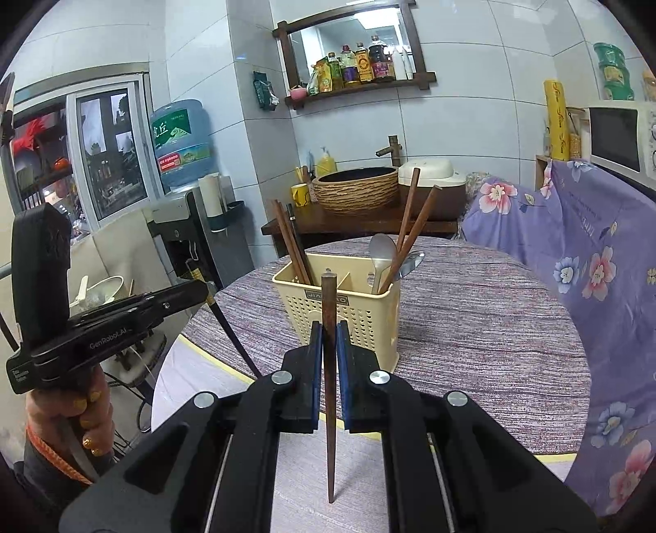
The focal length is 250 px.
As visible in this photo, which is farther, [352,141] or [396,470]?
[352,141]

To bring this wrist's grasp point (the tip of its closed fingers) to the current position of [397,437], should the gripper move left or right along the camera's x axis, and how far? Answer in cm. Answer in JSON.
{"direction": "right", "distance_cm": 1.7}

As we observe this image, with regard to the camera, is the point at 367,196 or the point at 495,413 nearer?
the point at 495,413

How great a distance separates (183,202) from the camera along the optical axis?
0.868 metres

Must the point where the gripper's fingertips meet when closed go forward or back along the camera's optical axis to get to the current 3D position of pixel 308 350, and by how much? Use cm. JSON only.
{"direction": "back", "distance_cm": 3.3}

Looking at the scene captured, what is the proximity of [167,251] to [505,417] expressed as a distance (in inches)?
53.72

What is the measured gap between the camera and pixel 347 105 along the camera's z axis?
3.605 ft

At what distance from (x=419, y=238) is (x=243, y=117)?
2.835 ft

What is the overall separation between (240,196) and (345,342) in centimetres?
115.2

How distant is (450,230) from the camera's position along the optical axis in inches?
30.11

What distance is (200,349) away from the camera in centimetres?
42.4

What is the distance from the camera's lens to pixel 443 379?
28.8 centimetres

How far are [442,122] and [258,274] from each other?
106.0 centimetres

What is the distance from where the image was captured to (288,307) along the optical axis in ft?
1.025

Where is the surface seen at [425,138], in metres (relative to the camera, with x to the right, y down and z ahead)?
(0.468, -0.612, 1.050)

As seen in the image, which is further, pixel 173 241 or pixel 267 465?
pixel 173 241

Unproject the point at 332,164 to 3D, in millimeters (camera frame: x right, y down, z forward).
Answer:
(19, -524, 1247)

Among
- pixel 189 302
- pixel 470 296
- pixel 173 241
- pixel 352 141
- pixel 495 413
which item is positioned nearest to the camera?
pixel 189 302

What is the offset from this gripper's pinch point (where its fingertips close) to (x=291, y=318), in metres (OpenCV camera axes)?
(-0.051, 0.034, 0.194)

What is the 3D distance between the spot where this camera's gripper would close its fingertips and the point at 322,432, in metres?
0.212

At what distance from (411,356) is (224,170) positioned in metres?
1.122

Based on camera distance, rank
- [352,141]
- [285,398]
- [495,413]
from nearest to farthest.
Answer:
1. [285,398]
2. [495,413]
3. [352,141]

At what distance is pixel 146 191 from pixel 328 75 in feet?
3.507

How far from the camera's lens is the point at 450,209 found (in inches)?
29.29

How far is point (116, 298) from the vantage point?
55.4cm

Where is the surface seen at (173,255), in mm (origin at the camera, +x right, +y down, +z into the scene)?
(-771, -47, 1082)

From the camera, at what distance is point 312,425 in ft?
0.211
